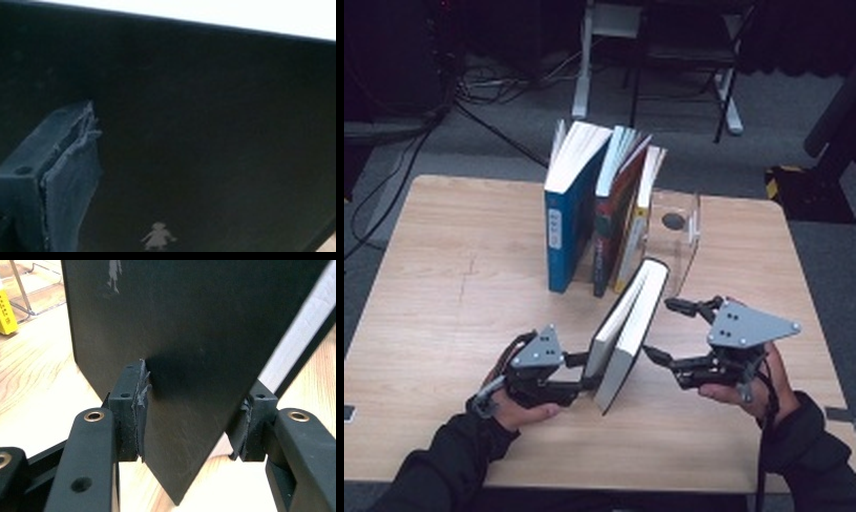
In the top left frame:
The range from the camera to the flat cover located at (221, 103) is 0.122 m.
The camera depth at the point at (103, 82) is 0.097 m.
The straight-line distance between the point at (217, 190) and the flat cover located at (221, 103) is 0.045 m.
The estimated depth of the point at (320, 222) from the camera is 0.178 m.
A straight line from the point at (281, 126) to the point at (2, 217) would be 0.093 m long.
Between the point at (2, 217) and the point at (187, 118), the more distant from the lens is the point at (187, 118).
